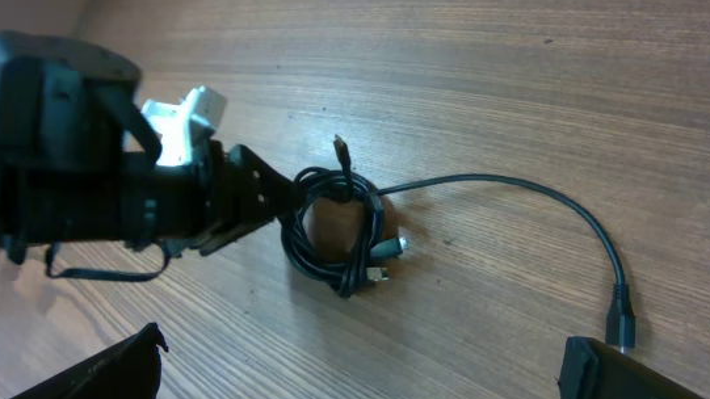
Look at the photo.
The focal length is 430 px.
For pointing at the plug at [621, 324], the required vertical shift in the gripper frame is down.
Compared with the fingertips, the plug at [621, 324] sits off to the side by 168 mm to the right.
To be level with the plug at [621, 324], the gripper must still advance 151 mm.
